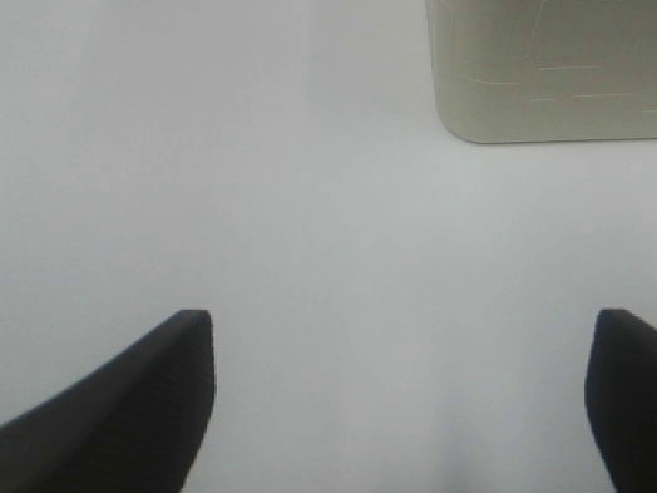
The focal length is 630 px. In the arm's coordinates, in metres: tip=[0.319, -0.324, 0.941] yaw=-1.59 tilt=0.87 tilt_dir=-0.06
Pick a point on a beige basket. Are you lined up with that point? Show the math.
Beige basket: pixel (602, 37)
Going straight down, the gripper lands at: (370, 466)
Offset right in the picture ≈ 0.114 m
Offset up in the picture ≈ 0.197 m
Picture right, in the arm's axes = (cos(yaw), sin(yaw)) = (cos(-1.59), sin(-1.59)) = (-0.019, -1.000)
Picture up, in the arm's axes = (-sin(yaw), cos(yaw)) = (1.000, -0.019)
Move = offset right × picture right + offset up × picture up = 0.114 × (-0.019, -1.000) + 0.197 × (1.000, -0.019) = (0.195, -0.118) m
Target = tip + move = (0.319, -0.324) + (0.195, -0.118) = (0.514, -0.442) m
Distance to move = √(0.195² + (-0.118)²) = 0.228 m
Lined up (within 0.02 m)? 0.228 ≥ 0.02, so no
